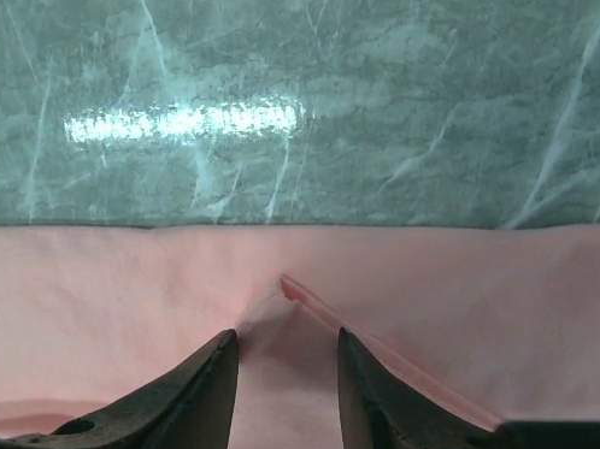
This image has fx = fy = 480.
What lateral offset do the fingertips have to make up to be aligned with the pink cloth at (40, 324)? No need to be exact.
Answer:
left by 9 centimetres
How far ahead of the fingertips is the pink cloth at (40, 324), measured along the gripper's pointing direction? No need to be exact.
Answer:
2 centimetres
